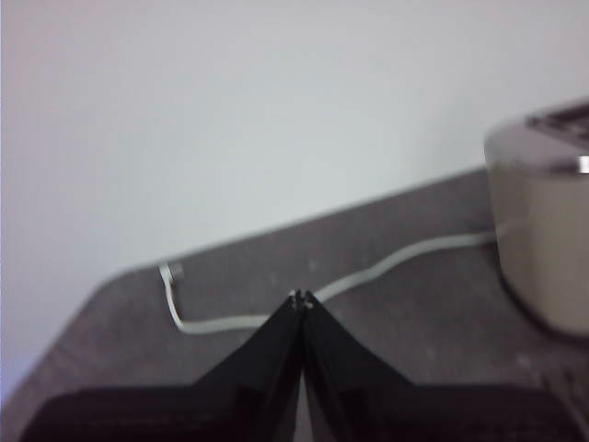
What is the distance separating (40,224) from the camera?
754 mm

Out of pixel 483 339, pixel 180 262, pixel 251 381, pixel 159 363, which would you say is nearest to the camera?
pixel 251 381

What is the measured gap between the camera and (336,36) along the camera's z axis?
690mm

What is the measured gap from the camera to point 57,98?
68.0cm

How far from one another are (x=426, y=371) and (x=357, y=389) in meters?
0.366

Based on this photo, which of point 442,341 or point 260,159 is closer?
point 442,341

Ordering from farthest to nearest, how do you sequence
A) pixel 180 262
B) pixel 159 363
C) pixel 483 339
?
pixel 180 262 → pixel 159 363 → pixel 483 339

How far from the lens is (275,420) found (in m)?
0.084

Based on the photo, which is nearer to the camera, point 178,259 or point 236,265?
point 236,265

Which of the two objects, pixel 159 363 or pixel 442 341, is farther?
pixel 159 363

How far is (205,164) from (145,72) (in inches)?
6.86

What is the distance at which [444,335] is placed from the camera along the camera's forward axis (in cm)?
42.6

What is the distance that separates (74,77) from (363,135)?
1.600 ft

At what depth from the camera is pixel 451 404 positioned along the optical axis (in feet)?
0.177

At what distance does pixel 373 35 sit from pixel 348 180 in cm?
24.9

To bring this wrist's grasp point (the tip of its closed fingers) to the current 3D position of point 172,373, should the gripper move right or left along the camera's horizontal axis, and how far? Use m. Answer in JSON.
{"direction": "left", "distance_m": 0.155}

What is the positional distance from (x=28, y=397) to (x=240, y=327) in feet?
0.961

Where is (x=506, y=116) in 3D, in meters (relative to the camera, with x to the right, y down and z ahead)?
(0.375, -0.192, 0.769)

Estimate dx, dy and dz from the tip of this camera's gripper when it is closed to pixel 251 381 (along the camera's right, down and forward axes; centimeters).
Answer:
(-0.9, 0.3, -5.3)

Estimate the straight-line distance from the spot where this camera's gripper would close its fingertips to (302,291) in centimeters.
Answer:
45.3

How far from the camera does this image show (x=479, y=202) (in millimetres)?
663

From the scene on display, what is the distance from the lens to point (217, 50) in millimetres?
682

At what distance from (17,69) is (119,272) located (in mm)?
380

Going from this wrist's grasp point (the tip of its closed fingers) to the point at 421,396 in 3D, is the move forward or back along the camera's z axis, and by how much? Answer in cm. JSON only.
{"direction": "back", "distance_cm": 7.7}

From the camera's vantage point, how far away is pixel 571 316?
13.64 inches

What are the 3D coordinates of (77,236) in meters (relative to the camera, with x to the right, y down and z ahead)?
(-0.410, 0.027, 0.769)

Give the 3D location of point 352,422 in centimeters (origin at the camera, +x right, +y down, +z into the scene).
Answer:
(0.8, 3.1, 6.5)
